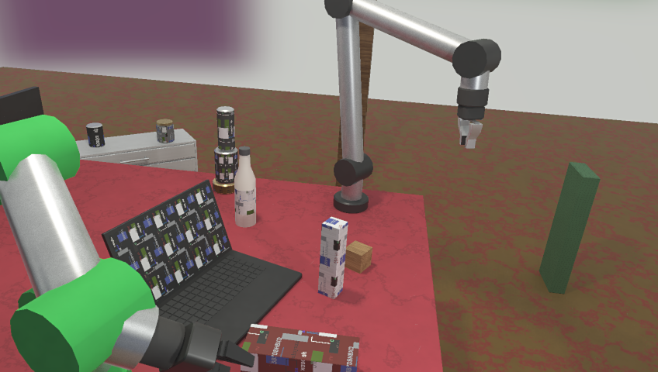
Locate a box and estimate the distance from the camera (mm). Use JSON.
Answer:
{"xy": [332, 256], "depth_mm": 1056}

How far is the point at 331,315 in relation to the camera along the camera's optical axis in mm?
1044

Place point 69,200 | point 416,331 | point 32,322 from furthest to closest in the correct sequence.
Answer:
1. point 416,331
2. point 69,200
3. point 32,322

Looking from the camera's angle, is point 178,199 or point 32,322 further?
point 178,199

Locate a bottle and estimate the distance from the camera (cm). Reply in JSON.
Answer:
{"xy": [244, 191], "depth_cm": 133.0}

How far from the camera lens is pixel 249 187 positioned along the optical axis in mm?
1331

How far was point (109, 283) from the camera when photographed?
0.562 m

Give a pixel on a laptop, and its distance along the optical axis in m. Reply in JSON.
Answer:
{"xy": [199, 265], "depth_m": 1.137}

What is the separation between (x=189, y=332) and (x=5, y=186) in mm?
314

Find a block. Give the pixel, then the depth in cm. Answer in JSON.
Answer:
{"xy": [358, 256], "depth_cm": 118.2}

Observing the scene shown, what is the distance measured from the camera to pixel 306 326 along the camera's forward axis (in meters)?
1.007

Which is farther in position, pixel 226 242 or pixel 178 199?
pixel 226 242

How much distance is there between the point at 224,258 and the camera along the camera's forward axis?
120.3 centimetres

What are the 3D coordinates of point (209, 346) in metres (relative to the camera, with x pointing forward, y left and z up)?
(0.603, 0.151, -0.203)

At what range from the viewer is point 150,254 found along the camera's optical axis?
1019 millimetres

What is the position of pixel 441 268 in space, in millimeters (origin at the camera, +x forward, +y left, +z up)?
(2352, -551, -406)

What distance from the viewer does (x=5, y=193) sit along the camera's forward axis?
0.629 metres

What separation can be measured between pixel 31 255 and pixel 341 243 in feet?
2.014

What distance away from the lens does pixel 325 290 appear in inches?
43.29

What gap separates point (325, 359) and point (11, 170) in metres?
0.560

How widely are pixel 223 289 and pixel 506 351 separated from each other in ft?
4.148
